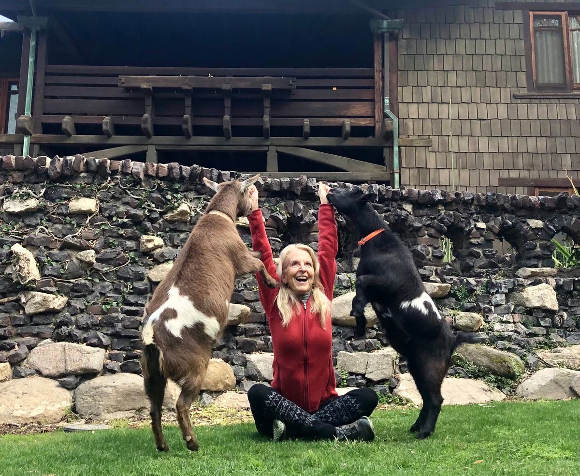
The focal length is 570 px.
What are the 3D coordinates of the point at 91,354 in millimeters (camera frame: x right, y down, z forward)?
(-2079, 1220, 5961)

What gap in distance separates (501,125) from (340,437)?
966cm

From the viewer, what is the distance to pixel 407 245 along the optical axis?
8.03 metres

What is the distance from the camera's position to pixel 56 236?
663 centimetres

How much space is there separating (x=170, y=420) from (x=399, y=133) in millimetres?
8133

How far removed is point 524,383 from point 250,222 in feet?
14.0

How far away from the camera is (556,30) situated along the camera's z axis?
12.4m

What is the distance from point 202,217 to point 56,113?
339 inches

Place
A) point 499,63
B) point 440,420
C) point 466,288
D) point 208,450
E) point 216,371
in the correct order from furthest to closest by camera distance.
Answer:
1. point 499,63
2. point 466,288
3. point 216,371
4. point 440,420
5. point 208,450

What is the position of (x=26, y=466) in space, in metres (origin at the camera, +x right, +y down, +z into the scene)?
(-1.63, 1.41, 3.53)

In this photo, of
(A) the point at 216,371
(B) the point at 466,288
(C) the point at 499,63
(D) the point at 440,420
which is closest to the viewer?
(D) the point at 440,420

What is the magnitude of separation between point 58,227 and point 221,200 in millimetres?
2944

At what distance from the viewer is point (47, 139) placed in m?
11.1

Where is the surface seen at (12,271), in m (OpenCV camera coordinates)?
(-3.11, 0.38, 6.38)

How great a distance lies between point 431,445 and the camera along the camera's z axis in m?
3.93

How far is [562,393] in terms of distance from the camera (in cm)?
656

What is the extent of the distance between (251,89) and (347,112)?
1.97 meters

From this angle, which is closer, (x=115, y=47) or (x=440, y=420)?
(x=440, y=420)

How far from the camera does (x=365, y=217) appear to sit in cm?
509

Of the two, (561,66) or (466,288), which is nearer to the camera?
(466,288)

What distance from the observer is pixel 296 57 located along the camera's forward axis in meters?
14.0

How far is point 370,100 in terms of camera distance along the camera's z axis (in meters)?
11.5

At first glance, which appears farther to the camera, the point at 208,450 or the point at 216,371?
the point at 216,371
